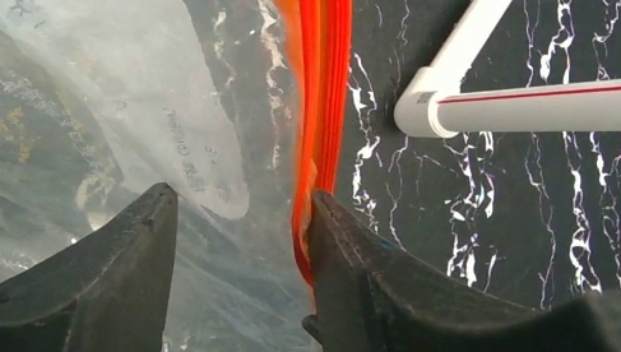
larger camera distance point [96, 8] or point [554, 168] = point [554, 168]
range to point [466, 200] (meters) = 0.464
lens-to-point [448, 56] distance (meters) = 0.413
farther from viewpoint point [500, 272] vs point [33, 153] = point [500, 272]
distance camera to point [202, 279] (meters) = 0.356
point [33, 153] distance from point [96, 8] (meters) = 0.094
